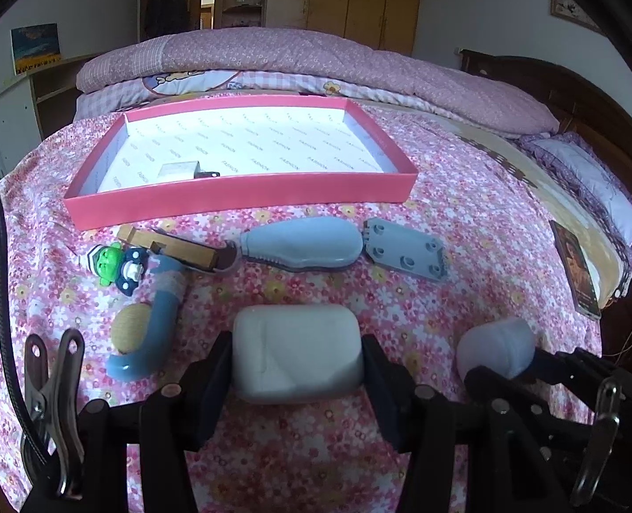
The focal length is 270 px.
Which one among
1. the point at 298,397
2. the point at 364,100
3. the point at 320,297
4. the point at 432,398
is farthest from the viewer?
the point at 364,100

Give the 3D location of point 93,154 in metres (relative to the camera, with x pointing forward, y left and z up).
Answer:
(0.170, 0.197, 0.097)

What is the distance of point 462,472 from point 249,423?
12.2 cm

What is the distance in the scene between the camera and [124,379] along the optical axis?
0.094 m

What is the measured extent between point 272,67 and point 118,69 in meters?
0.438

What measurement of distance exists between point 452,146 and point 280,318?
481 mm

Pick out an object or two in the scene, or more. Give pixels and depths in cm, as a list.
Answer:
- white rounded case (297, 351): 9.9 cm
- small white plug (182, 171): 16.8 cm
- round brush (130, 328): 11.0 cm
- grey studded plate (406, 249): 19.0 cm
- wooden clip (169, 247): 14.7 cm
- pink tray (240, 192): 17.6 cm

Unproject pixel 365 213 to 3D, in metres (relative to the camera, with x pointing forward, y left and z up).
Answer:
(0.211, -0.039, 0.034)

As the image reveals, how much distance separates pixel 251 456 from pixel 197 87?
78.2cm

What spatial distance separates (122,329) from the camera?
0.109m

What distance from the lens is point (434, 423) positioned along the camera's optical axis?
0.061m

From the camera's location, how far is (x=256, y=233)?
16.2 centimetres

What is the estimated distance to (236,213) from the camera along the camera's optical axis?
186mm

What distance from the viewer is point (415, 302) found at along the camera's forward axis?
0.164 meters

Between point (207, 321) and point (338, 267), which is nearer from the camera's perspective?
point (207, 321)

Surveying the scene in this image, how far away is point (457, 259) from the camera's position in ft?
0.663

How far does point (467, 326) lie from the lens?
0.527 feet

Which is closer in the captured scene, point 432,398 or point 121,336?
point 432,398
